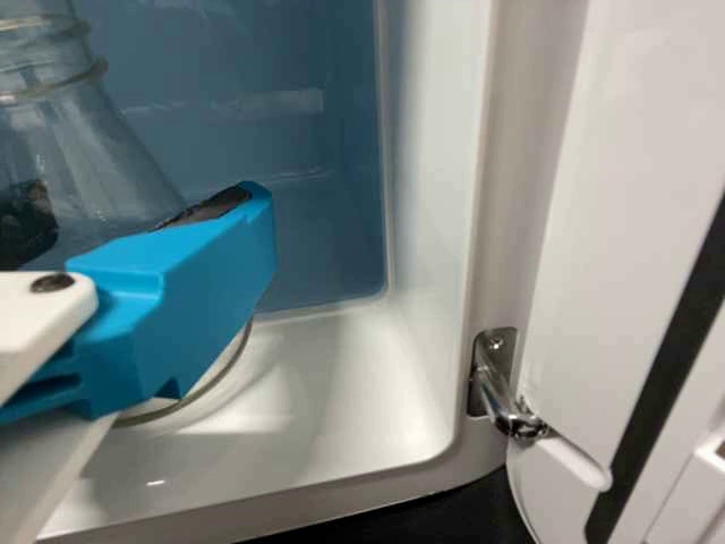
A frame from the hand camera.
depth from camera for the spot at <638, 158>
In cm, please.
Approximately 8.3 cm.
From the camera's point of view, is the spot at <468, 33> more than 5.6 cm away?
Yes.
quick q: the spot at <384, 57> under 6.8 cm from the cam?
No.
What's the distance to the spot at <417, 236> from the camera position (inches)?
Approximately 6.4 in.
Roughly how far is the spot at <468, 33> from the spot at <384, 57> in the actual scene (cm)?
Approximately 6.8 cm.
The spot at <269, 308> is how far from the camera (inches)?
Approximately 8.7 in.
